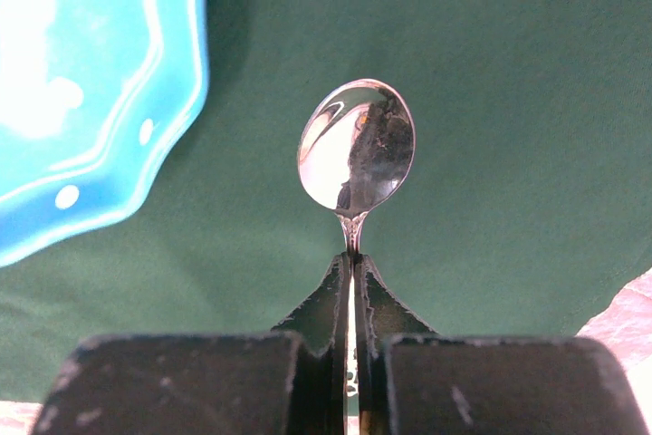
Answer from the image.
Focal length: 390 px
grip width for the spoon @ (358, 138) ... 3 centimeters
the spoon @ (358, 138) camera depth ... 11 centimeters
